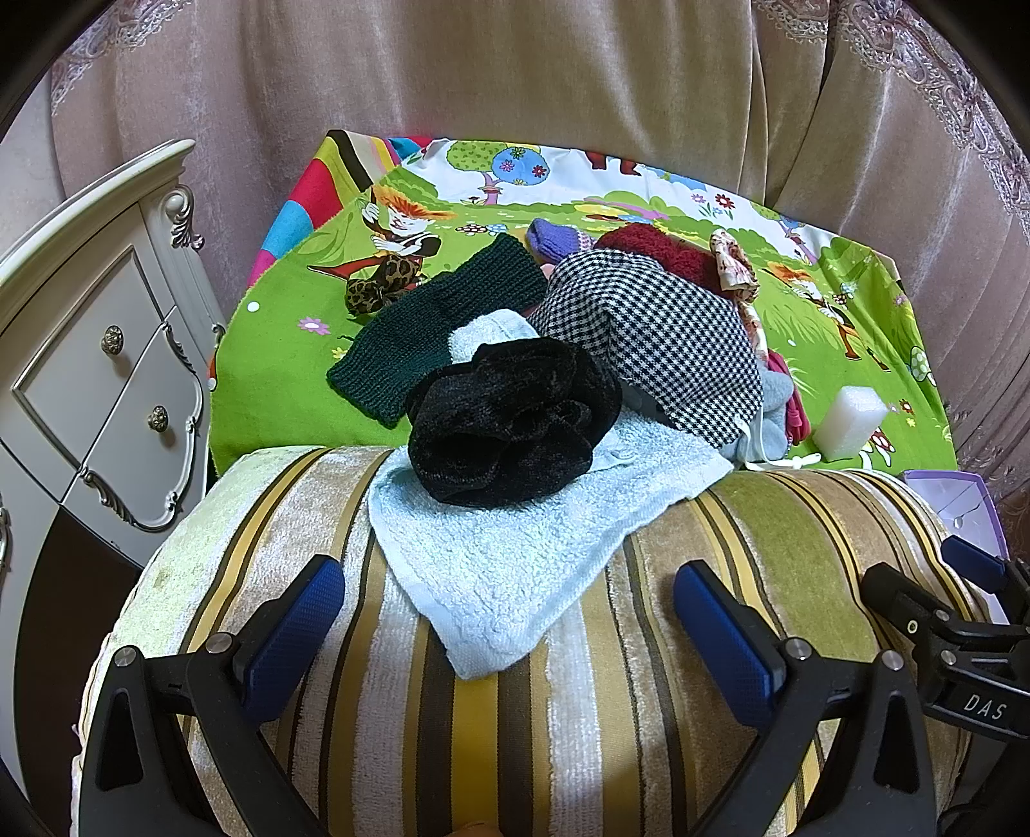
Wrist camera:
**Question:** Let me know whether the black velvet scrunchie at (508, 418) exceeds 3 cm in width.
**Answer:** Yep

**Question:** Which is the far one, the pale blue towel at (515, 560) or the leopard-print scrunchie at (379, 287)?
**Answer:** Of the pale blue towel at (515, 560) and the leopard-print scrunchie at (379, 287), the one sitting further away is the leopard-print scrunchie.

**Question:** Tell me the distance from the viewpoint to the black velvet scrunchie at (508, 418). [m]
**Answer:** The black velvet scrunchie at (508, 418) appears at a camera distance of 0.109 m.

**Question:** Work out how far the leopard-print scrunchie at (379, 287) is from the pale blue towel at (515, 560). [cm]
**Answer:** Between the leopard-print scrunchie at (379, 287) and the pale blue towel at (515, 560), the distance is 23.1 cm.

